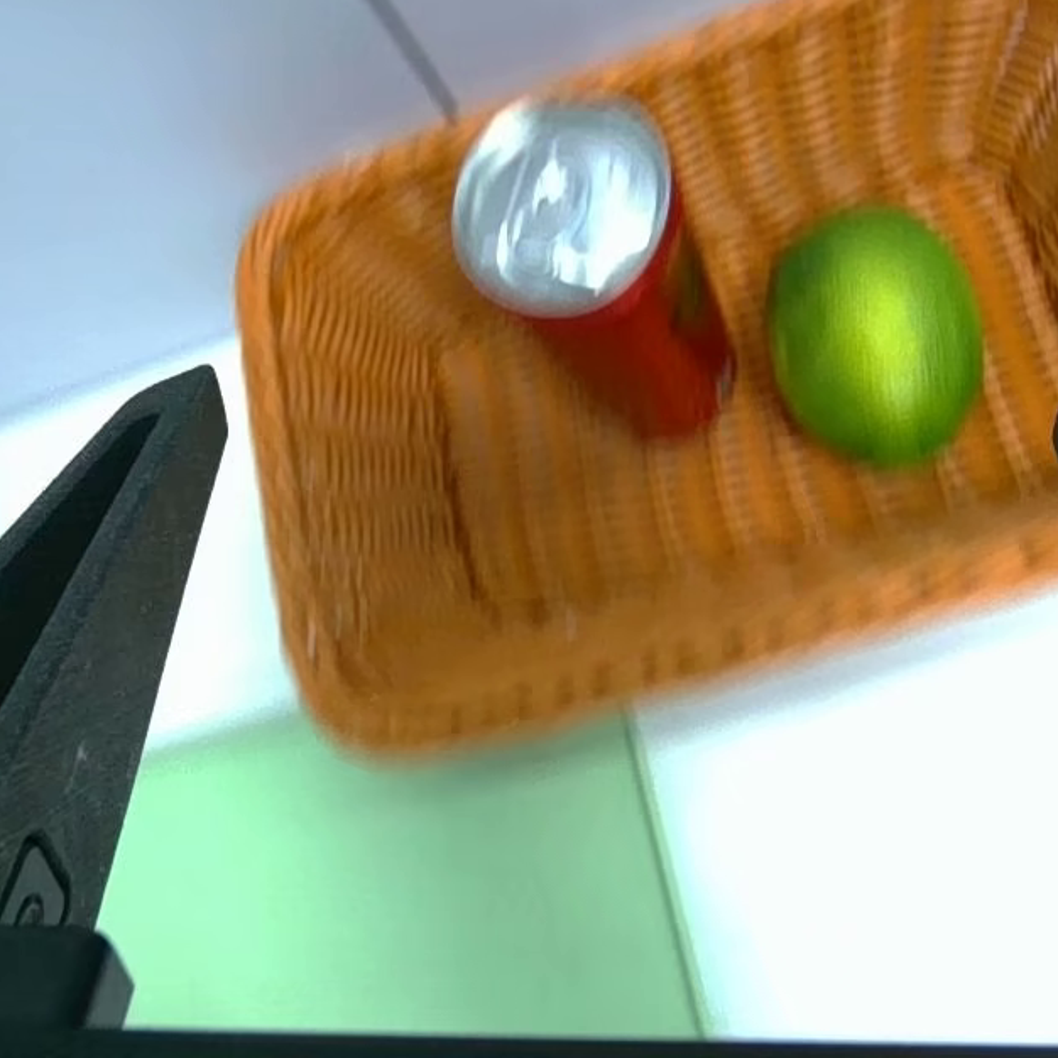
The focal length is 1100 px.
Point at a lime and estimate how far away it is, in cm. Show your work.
Location: (872, 335)
Opposite edges: (860, 209), (893, 468)
Span in the image = √((893 − 860)² + (468 − 209)²) = 261 px
Actual span ≈ 8.0 cm
Distance = focal length × actual span / span in the image = 1100 × 8.0 / 261 = 33.7 cm
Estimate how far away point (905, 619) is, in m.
0.286
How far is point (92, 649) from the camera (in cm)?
8.4
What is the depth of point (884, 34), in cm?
34.7
